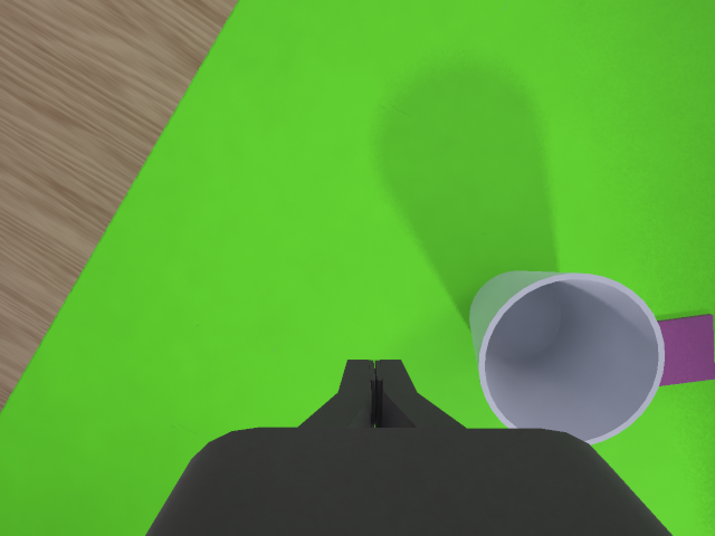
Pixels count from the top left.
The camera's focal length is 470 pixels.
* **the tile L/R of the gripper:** right
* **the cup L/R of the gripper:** right
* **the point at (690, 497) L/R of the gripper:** right
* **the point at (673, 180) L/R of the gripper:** right
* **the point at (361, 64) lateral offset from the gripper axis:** 0.2cm left
